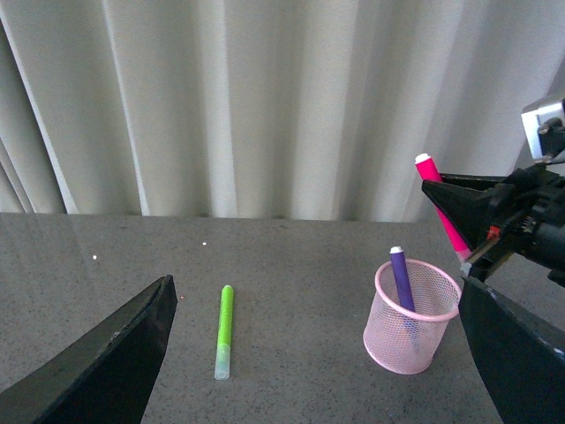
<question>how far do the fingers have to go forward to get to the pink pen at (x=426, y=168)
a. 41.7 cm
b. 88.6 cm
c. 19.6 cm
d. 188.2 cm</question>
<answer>c</answer>
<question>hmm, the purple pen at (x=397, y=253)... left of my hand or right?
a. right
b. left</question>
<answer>a</answer>
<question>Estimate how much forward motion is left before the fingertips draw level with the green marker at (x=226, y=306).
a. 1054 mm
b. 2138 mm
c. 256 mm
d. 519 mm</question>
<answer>c</answer>
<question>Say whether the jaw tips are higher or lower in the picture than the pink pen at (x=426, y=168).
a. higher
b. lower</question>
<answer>b</answer>
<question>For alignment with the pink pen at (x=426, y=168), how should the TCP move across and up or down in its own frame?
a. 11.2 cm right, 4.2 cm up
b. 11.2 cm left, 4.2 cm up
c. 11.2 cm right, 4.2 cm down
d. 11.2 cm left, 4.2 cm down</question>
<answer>c</answer>
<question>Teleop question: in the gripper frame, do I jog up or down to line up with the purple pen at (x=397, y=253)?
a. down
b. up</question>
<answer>a</answer>
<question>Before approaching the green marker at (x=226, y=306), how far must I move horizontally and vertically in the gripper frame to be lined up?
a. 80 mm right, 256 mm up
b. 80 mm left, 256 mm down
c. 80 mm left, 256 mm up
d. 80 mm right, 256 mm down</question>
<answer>b</answer>
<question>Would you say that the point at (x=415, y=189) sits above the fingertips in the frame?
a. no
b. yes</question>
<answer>b</answer>
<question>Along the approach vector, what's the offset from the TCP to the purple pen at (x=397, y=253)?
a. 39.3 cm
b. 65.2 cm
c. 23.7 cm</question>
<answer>c</answer>
